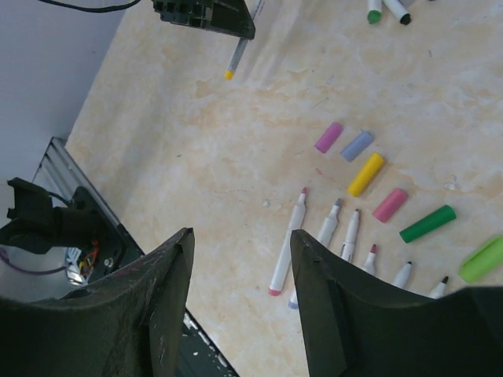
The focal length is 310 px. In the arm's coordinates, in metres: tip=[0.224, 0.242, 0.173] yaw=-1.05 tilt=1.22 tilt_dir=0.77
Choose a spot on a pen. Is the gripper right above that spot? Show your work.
Pen: pixel (299, 210)
Spot straight below the gripper: (346, 253)
Error right in the picture ≈ -0.041 m
Error up in the picture ≈ 0.043 m
Picture right, in the arm's axes = (cos(yaw), sin(yaw)) = (cos(-1.05), sin(-1.05)) = (0.498, -0.867)
Picture up, in the arm's axes = (-sin(yaw), cos(yaw)) = (0.867, 0.498)
Move = error right × picture right + error up × picture up = -0.041 × (0.498, -0.867) + 0.043 × (0.867, 0.498) = (0.017, 0.057) m
Target = tip + move = (0.224, 0.242) + (0.017, 0.057) = (0.241, 0.299) m
Distance to move = √(0.017² + 0.057²) = 0.059 m
Lined up (within 0.02 m)? 0.059 ≥ 0.02, so no
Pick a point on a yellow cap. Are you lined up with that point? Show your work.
Yellow cap: pixel (376, 161)
Spot straight below the gripper: (346, 253)
Error right in the picture ≈ 0.037 m
Error up in the picture ≈ 0.075 m
Picture right, in the arm's axes = (cos(yaw), sin(yaw)) = (cos(-1.05), sin(-1.05)) = (0.498, -0.867)
Picture up, in the arm's axes = (-sin(yaw), cos(yaw)) = (0.867, 0.498)
Move = error right × picture right + error up × picture up = 0.037 × (0.498, -0.867) + 0.075 × (0.867, 0.498) = (0.083, 0.005) m
Target = tip + move = (0.224, 0.242) + (0.083, 0.005) = (0.307, 0.247) m
Distance to move = √(0.083² + 0.005²) = 0.083 m
Lined up (within 0.02 m)? 0.083 ≥ 0.02, so no
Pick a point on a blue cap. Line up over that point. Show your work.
Blue cap: pixel (364, 139)
Spot straight below the gripper: (346, 253)
Error right in the picture ≈ 0.028 m
Error up in the picture ≈ 0.099 m
Picture right, in the arm's axes = (cos(yaw), sin(yaw)) = (cos(-1.05), sin(-1.05)) = (0.498, -0.867)
Picture up, in the arm's axes = (-sin(yaw), cos(yaw)) = (0.867, 0.498)
Move = error right × picture right + error up × picture up = 0.028 × (0.498, -0.867) + 0.099 × (0.867, 0.498) = (0.100, 0.025) m
Target = tip + move = (0.224, 0.242) + (0.100, 0.025) = (0.324, 0.267) m
Distance to move = √(0.100² + 0.025²) = 0.103 m
Lined up before moving (within 0.02 m)? 0.103 ≥ 0.02, so no
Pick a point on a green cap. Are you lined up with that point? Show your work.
Green cap: pixel (374, 15)
Spot straight below the gripper: (346, 253)
Error right in the picture ≈ 0.053 m
Error up in the picture ≈ 0.214 m
Picture right, in the arm's axes = (cos(yaw), sin(yaw)) = (cos(-1.05), sin(-1.05)) = (0.498, -0.867)
Picture up, in the arm's axes = (-sin(yaw), cos(yaw)) = (0.867, 0.498)
Move = error right × picture right + error up × picture up = 0.053 × (0.498, -0.867) + 0.214 × (0.867, 0.498) = (0.212, 0.061) m
Target = tip + move = (0.224, 0.242) + (0.212, 0.061) = (0.436, 0.303) m
Distance to move = √(0.212² + 0.061²) = 0.221 m
Lined up (within 0.02 m)? 0.221 ≥ 0.02, so no
